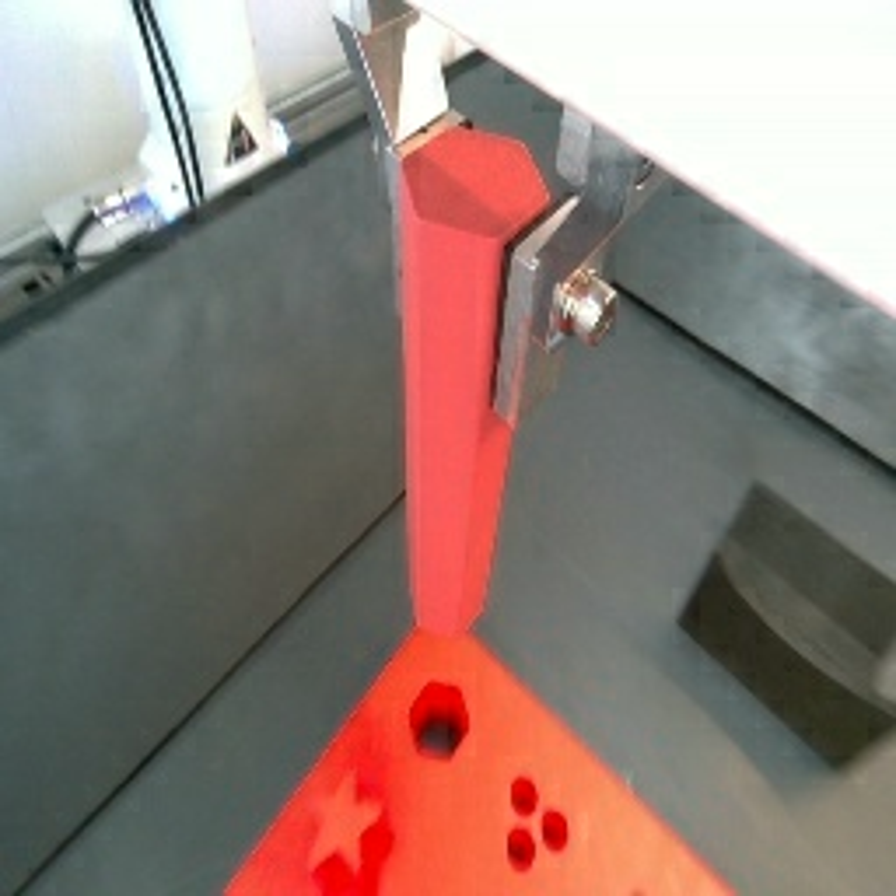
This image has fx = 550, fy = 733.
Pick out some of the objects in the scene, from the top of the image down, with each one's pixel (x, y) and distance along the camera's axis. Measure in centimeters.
- black curved block: [782, 603], 40.8 cm
- red board with holes: [449, 778], 30.8 cm
- red star-shaped peg: [351, 845], 24.5 cm

